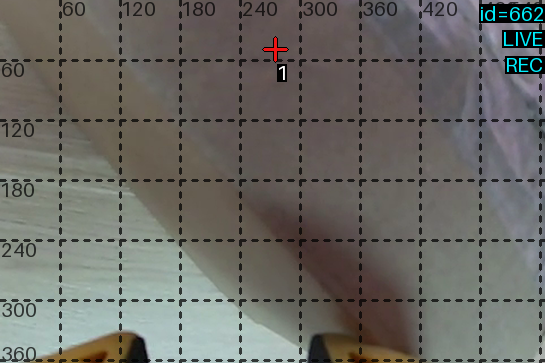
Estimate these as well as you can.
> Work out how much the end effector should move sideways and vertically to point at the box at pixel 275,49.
Right by 0.6cm, up by 5.8cm.
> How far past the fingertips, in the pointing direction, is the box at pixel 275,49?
About 1.6cm.
